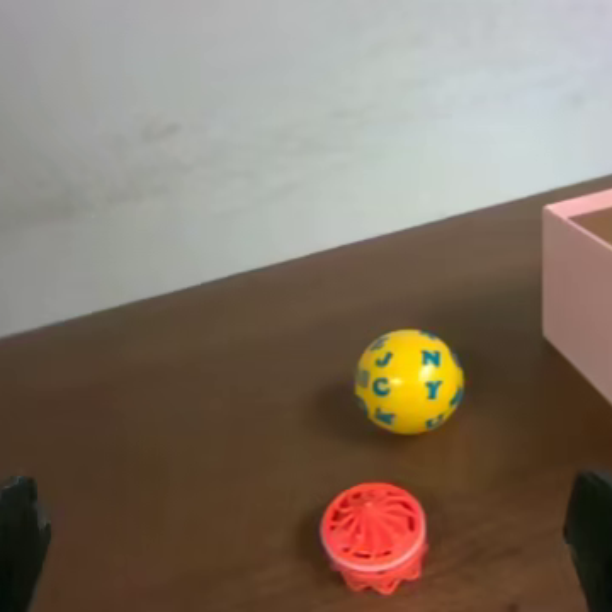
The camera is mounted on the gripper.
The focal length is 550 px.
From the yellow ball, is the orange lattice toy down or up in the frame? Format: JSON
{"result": "down"}
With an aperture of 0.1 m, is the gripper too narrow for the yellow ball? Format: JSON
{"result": false}
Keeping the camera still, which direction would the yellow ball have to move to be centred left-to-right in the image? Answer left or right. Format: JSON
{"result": "left"}
